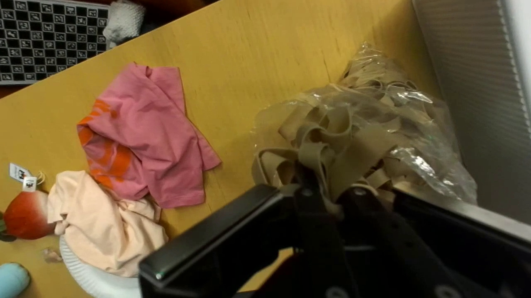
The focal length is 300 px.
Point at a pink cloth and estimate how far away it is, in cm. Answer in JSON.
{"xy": [150, 152], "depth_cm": 41.7}
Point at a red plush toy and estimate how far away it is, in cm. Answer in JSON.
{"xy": [28, 226], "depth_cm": 50.2}
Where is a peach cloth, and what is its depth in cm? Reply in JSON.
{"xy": [109, 228], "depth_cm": 45.5}
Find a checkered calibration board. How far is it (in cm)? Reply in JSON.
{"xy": [52, 37], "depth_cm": 62.9}
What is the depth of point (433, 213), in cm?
11.3
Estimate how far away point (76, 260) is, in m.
0.580
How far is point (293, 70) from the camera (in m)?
0.398
